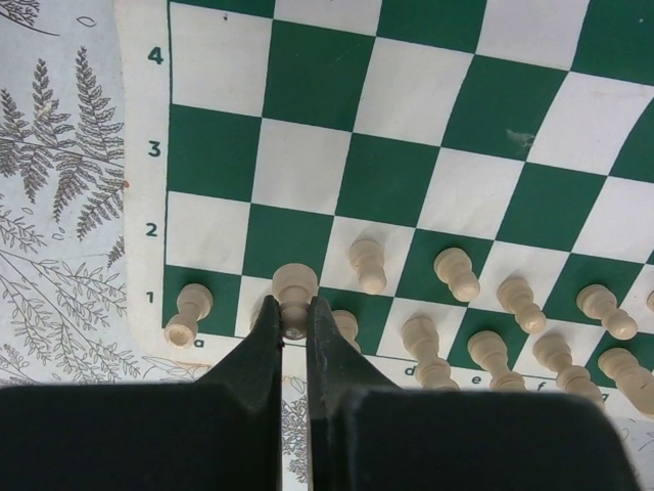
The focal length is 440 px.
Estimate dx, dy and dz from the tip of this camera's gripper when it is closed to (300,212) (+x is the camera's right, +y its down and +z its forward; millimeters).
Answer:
(-2, -35, 47)

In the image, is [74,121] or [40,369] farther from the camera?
[40,369]

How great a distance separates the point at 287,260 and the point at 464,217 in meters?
0.08

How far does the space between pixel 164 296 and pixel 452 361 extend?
0.498 feet

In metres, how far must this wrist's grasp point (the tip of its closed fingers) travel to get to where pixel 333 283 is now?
0.07

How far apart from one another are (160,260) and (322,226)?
0.255 ft

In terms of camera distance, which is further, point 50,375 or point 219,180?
point 50,375

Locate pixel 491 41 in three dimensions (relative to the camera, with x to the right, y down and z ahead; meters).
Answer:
(0.061, -0.076, 0.168)

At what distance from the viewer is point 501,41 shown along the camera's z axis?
0.551 ft

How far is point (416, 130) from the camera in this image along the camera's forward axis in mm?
182

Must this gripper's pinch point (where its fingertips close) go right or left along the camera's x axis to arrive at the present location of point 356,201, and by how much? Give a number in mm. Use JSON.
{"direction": "right", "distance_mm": 22}

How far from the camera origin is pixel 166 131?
0.18m

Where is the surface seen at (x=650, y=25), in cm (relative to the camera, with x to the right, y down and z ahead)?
(11.8, -8.1, 16.8)

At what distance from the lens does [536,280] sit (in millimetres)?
216

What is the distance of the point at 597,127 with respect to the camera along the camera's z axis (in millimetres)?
184

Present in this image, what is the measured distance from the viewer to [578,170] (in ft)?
0.63

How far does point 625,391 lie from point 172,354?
0.742ft

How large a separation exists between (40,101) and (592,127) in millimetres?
223

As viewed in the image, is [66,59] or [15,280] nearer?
[66,59]

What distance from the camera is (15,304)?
21.3 centimetres

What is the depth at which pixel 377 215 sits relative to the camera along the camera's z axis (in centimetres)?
19.7

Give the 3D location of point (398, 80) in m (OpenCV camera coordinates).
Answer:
(0.027, -0.064, 0.172)

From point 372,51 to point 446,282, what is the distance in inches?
4.10

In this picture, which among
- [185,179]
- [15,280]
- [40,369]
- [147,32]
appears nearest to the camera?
[147,32]

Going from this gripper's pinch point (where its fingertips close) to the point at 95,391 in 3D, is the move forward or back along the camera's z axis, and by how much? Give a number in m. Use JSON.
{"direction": "back", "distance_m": 0.117}

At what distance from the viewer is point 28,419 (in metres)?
0.03

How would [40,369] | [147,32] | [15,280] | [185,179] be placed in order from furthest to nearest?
[40,369] > [15,280] > [185,179] > [147,32]
